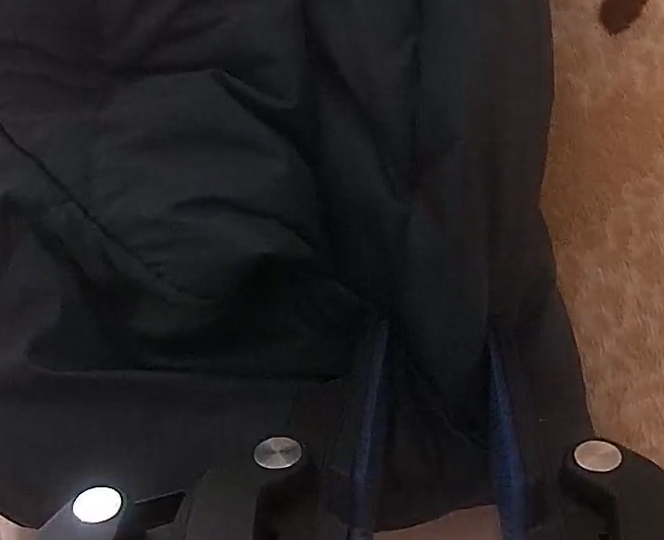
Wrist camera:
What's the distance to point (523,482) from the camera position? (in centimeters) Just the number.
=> 7.5
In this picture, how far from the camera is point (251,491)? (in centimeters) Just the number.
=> 7.5
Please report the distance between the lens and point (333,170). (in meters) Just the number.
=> 0.106
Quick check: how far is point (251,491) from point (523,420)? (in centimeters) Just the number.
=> 4.1
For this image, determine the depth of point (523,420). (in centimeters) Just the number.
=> 8.5
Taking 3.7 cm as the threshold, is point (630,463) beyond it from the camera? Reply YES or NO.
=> YES
